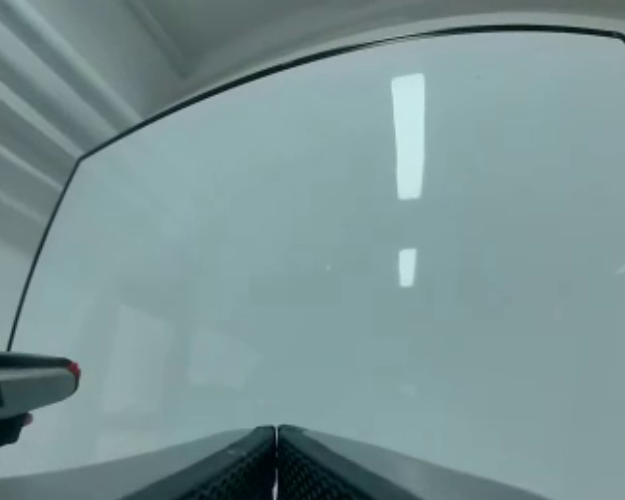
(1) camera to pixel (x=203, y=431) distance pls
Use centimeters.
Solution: Looking through the camera, pixel (x=203, y=431) is about 23.1 cm away.
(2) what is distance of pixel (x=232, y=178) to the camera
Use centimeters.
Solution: The range from the camera to pixel (x=232, y=178) is 37.4 cm.
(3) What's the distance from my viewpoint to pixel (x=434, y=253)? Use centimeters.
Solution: Pixel (x=434, y=253) has a depth from the camera of 25.1 cm.
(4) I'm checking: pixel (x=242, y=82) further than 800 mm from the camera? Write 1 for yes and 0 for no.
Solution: 0
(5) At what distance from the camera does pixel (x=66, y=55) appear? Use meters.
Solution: Along the camera's viewing axis, pixel (x=66, y=55) is 0.628 m out.
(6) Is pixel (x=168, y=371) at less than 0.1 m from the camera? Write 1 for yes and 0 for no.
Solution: 0
